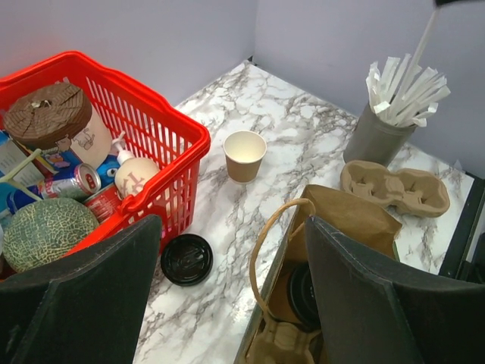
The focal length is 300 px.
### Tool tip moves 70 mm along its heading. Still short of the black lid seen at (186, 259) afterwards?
yep

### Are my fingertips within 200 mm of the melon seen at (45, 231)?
nope

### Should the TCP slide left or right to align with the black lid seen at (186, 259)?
Left, that's it.

